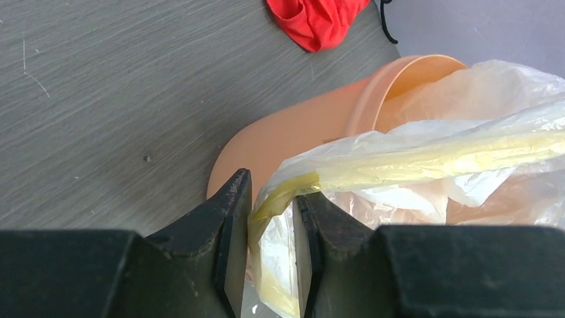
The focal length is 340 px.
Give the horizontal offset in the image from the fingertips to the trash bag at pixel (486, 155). Something like 7.8 cm right.
